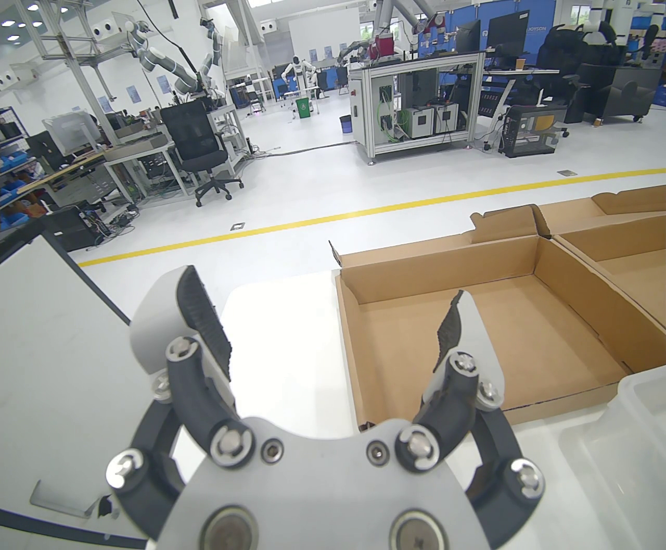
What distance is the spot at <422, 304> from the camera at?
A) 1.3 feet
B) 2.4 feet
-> A
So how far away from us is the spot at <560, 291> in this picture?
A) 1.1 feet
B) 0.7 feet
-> A
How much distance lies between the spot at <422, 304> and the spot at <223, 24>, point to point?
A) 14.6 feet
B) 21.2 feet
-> B
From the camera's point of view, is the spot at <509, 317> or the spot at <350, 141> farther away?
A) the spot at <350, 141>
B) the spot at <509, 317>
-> A
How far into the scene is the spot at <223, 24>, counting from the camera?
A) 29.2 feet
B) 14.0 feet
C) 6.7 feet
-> B
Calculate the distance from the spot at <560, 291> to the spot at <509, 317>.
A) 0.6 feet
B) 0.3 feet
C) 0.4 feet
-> B
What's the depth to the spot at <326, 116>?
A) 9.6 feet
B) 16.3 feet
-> B
